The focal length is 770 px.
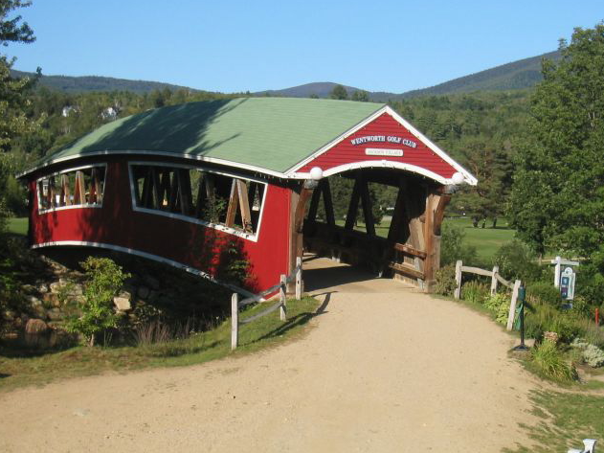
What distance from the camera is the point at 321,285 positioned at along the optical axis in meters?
19.2

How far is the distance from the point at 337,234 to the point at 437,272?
220 inches

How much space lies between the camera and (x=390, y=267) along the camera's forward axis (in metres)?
20.8

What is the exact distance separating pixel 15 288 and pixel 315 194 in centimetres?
970

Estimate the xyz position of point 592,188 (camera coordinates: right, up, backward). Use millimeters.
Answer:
(11180, 1475, -29645)

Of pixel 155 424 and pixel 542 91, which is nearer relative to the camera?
pixel 155 424

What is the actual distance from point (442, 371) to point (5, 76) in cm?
1304

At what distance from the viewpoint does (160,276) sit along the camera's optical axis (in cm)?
2886

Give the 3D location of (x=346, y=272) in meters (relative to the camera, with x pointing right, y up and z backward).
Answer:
(1.28, -1.30, -21.76)

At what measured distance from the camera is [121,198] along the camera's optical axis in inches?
896

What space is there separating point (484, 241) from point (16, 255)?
3032cm

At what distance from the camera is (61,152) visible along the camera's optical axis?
26701mm

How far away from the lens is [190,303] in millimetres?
24518

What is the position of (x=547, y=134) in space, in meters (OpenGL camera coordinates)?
(9.95, 3.73, -31.22)

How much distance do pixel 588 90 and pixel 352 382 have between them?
80.2 feet

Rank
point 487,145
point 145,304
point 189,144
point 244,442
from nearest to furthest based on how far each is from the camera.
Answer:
point 244,442 < point 189,144 < point 145,304 < point 487,145

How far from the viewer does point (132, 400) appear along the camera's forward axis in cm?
1087

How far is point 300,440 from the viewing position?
31.7ft

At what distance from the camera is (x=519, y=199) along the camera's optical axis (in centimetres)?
3347

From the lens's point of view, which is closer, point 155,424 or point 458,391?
point 155,424

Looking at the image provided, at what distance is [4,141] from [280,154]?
6.53 m

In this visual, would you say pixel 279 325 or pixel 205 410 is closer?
pixel 205 410

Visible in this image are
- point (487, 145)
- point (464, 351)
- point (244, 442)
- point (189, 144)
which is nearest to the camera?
point (244, 442)
